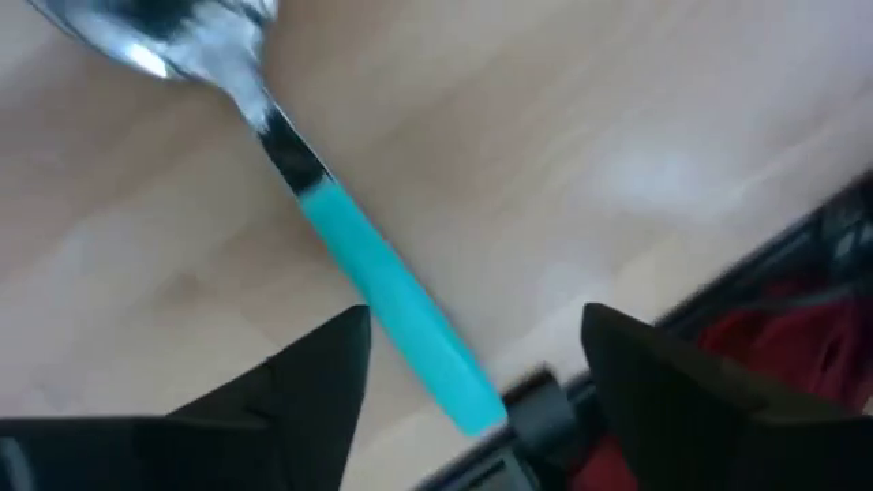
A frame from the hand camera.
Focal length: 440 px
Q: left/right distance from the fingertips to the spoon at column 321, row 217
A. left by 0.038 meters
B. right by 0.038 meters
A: A
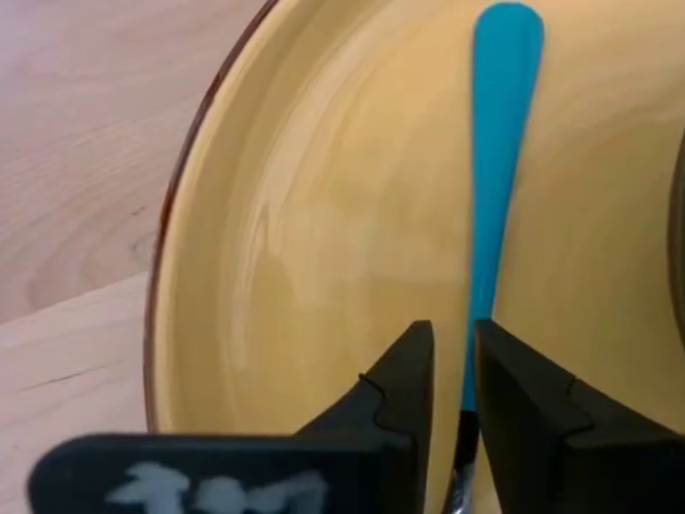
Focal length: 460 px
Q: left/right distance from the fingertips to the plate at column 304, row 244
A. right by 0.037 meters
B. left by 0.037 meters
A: B
